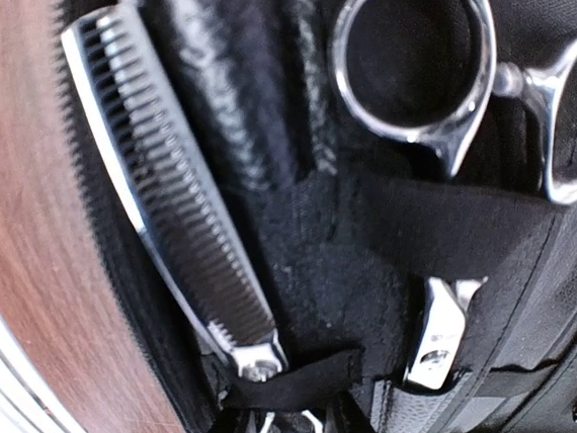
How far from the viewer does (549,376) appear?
9.2 centimetres

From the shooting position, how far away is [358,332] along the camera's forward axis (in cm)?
7.3

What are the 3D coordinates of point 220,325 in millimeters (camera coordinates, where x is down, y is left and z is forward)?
(20, 12, 60)

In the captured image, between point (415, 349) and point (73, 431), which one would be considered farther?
point (73, 431)

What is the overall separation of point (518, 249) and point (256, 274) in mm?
55

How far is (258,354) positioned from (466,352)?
57 mm

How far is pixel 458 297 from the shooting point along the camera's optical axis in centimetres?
6.3

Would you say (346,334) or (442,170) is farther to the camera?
(346,334)

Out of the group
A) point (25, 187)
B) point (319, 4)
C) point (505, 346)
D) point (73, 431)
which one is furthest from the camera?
point (73, 431)

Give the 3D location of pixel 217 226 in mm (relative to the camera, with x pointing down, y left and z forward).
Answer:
(1, 11, 50)

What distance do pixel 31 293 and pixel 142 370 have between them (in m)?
0.042

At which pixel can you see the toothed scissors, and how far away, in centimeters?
(173,206), 4.7 centimeters

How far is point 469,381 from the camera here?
0.295 ft

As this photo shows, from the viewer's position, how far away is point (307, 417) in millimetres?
85

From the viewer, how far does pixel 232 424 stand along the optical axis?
0.070m

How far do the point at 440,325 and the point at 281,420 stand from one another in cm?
5.3

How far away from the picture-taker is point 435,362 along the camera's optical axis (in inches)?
2.94

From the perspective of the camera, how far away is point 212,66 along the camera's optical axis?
0.039 meters
